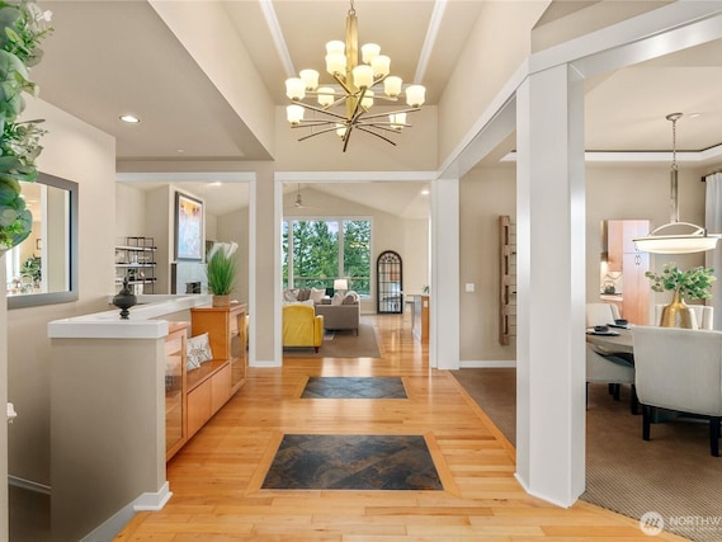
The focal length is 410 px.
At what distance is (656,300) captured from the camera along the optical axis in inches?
228

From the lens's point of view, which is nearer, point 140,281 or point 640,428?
point 640,428

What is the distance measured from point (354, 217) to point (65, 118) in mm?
9121

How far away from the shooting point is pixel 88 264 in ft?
13.0

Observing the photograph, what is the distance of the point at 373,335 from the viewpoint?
8.03m

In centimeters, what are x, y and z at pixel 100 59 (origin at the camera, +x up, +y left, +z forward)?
(136, 168, 259)

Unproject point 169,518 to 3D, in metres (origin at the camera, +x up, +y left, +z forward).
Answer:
(-1.34, 1.04, 2.19)

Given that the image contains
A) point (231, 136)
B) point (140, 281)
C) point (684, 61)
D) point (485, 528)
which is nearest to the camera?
point (485, 528)

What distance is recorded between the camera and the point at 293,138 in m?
5.38

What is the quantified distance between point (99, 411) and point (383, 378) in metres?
3.16

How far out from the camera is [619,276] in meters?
5.70

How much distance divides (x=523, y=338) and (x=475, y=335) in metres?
3.10

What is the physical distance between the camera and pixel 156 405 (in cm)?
231

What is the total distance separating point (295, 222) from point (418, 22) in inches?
358

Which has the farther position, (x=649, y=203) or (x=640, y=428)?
(x=649, y=203)

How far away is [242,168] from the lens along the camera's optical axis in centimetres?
542

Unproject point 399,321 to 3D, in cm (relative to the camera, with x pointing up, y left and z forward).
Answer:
(-127, -95, 1029)

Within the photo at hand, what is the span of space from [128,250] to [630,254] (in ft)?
28.3

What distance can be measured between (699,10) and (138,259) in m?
9.08

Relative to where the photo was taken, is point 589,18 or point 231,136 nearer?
point 589,18

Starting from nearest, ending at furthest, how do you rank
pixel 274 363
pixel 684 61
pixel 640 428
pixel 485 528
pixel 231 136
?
1. pixel 485 528
2. pixel 684 61
3. pixel 640 428
4. pixel 231 136
5. pixel 274 363

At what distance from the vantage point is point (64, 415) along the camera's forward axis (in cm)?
236

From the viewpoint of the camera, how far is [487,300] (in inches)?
218
